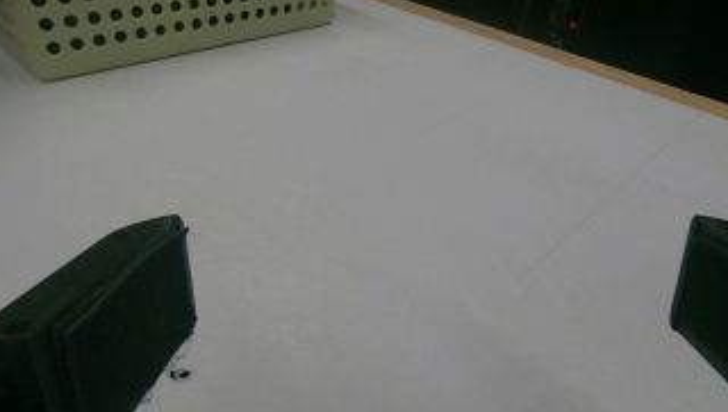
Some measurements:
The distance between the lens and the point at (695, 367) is 179 mm.
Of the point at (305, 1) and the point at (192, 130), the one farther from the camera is the point at (305, 1).
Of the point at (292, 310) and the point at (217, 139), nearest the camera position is the point at (292, 310).
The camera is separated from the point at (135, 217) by 238 mm.
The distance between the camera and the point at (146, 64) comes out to 388 mm.
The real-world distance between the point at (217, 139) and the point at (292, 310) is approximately 145 mm.
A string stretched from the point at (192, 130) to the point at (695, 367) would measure 284 mm.
